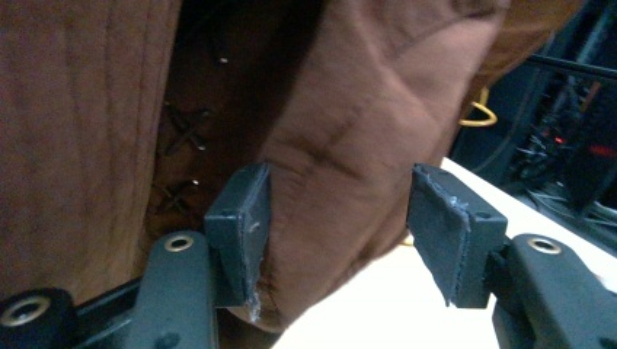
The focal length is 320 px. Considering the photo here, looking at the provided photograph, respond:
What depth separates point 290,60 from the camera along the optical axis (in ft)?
0.415

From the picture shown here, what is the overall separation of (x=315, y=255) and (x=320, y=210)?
0.021 m

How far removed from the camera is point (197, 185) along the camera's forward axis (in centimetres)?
15.4

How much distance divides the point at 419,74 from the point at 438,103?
0.015m

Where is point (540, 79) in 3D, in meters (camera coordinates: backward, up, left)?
(-1.354, 0.416, -1.009)

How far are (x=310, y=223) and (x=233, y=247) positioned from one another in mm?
62

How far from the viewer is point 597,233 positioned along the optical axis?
152.0 centimetres

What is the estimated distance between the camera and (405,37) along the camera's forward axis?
0.123 meters

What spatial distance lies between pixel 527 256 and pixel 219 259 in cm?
6.8

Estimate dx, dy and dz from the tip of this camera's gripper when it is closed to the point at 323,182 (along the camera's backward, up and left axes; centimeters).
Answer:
(-1.8, 0.5, 0.2)

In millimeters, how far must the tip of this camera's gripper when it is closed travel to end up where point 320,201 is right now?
20

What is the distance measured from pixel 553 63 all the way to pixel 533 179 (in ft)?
3.097

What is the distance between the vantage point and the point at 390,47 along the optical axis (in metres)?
0.122

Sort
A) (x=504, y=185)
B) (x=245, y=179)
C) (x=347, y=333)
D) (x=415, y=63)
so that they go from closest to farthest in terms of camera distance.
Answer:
(x=245, y=179), (x=415, y=63), (x=347, y=333), (x=504, y=185)

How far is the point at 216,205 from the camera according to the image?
0.080 m

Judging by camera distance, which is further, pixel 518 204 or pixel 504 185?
pixel 504 185

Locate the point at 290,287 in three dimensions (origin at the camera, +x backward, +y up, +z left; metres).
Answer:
(-0.140, -0.050, 0.008)

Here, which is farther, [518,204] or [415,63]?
[518,204]

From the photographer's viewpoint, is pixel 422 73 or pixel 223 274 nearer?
pixel 223 274

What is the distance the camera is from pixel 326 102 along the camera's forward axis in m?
0.124

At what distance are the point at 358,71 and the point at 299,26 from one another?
0.030 metres

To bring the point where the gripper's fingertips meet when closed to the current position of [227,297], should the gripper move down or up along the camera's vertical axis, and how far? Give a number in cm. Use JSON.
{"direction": "down", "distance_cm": 2.3}

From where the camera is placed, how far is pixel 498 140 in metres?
1.524

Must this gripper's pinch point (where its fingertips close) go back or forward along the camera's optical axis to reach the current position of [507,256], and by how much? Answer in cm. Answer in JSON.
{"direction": "back", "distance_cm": 4.1}

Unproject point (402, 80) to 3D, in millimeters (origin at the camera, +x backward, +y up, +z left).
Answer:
(-125, 38, -38)

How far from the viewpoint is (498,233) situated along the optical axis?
73 millimetres

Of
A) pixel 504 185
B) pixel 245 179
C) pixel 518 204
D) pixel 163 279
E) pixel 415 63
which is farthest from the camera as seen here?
pixel 504 185
